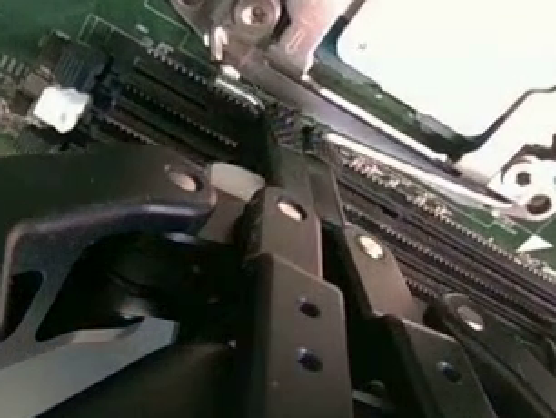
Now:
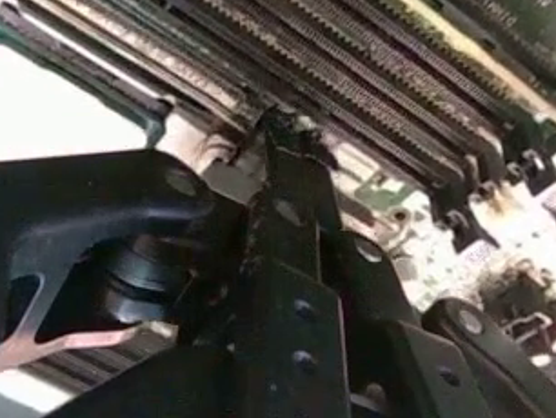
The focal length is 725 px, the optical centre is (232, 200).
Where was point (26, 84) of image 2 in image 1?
out of view
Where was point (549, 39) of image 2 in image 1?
out of view
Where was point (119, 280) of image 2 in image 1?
moved
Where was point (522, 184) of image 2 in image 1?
out of view
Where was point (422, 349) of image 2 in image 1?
on the gripper
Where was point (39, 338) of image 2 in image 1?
on the gripper
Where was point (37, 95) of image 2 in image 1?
out of view
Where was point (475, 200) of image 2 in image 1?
out of view
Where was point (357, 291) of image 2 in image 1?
on the gripper
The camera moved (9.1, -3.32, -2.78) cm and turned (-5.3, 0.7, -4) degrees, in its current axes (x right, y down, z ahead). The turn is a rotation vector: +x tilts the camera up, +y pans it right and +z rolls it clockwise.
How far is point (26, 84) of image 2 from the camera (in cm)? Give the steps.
In image 1: out of view, so can't triangulate
Depth: about 14.8 cm
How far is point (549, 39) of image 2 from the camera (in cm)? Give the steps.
In image 1: out of view, so can't triangulate
Depth: about 13.8 cm
